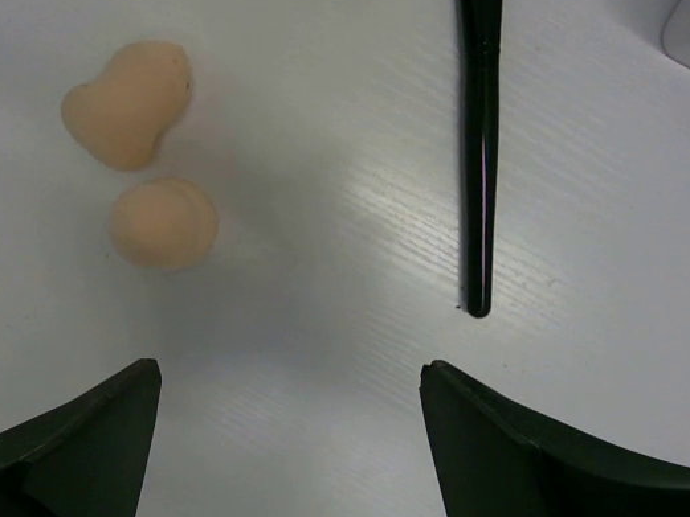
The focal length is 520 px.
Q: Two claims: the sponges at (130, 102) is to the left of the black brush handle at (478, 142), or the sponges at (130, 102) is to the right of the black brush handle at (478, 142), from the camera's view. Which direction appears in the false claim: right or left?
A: right
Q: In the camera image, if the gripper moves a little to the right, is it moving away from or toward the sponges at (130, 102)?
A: away from
